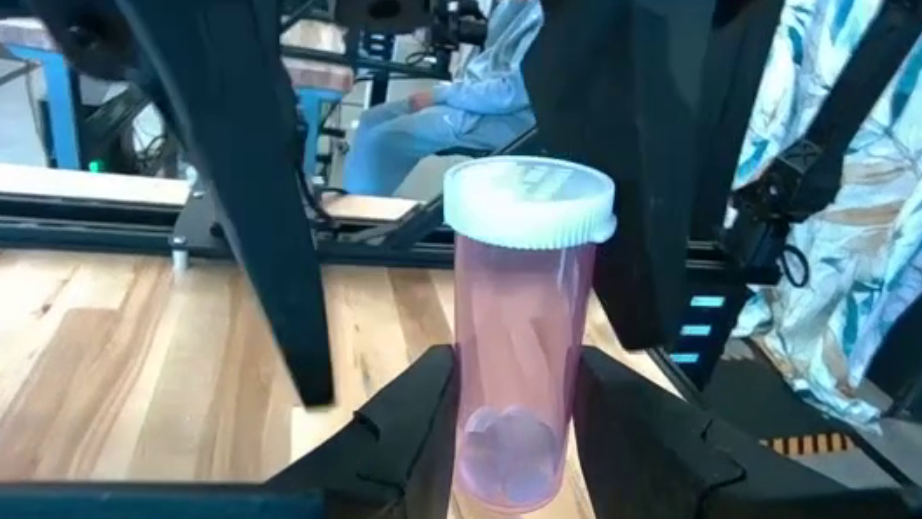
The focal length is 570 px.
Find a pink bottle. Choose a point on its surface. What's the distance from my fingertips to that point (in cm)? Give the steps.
Where the fingertips would meet: at (524, 374), depth ~ 11.0 cm
Pink bottle: at (528, 203), depth ~ 8.2 cm
Forward = object depth - fingertip depth = 8.2 - 11.0 = -2.8 cm
Right of the fingertips ~ -0.2 cm
Down from the fingertips ~ -3.0 cm
Straight-line distance = sqrt(forward**2 + right**2 + down**2) = sqrt((-2.8)**2 + (-0.2)**2 + (-3.0)**2) = 4.1 cm
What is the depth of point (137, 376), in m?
0.376
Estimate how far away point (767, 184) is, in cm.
68.1
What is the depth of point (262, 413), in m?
0.371
